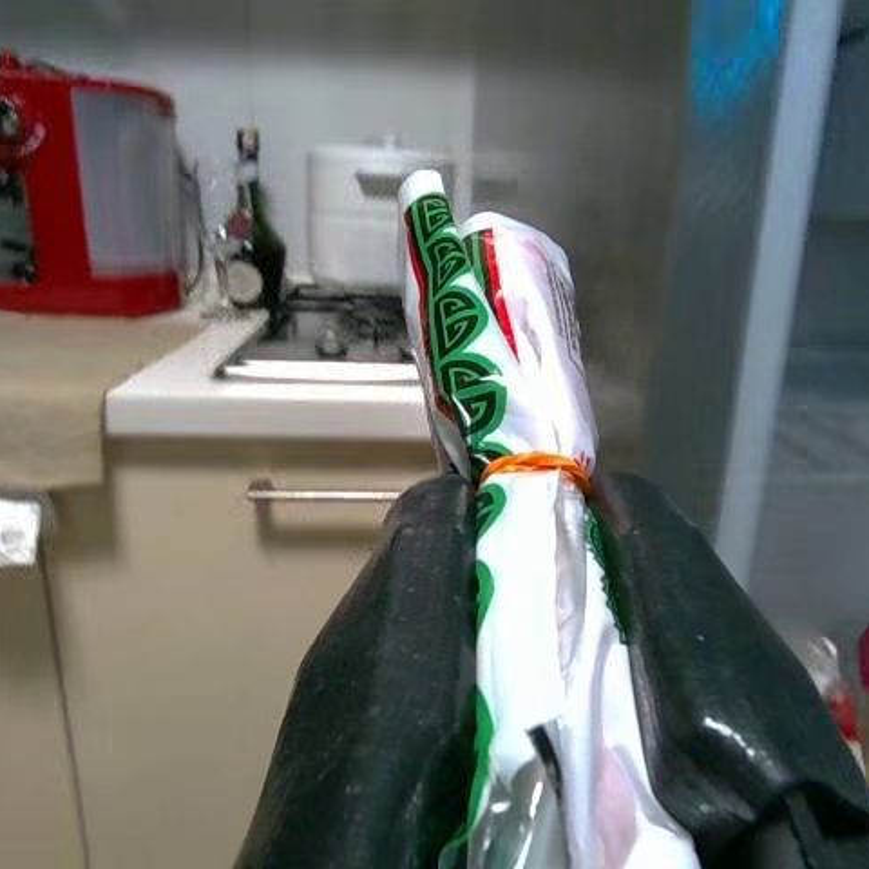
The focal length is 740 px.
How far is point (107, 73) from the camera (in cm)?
97.2
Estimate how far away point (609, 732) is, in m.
0.061
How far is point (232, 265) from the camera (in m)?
0.947
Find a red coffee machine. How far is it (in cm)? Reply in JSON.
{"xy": [67, 145], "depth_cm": 82.7}
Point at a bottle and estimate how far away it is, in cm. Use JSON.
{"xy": [261, 252], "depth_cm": 96.6}
